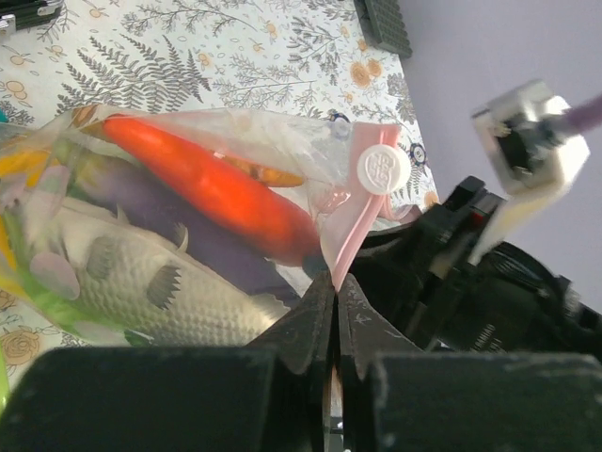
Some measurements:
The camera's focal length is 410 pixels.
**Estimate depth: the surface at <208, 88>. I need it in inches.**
18.4 inches

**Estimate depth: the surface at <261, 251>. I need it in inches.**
6.5 inches

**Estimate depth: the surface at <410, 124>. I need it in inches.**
26.4 inches

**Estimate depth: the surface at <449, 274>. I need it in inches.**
6.9 inches

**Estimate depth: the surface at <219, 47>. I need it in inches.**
19.2 inches

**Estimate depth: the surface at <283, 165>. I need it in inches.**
6.3 inches

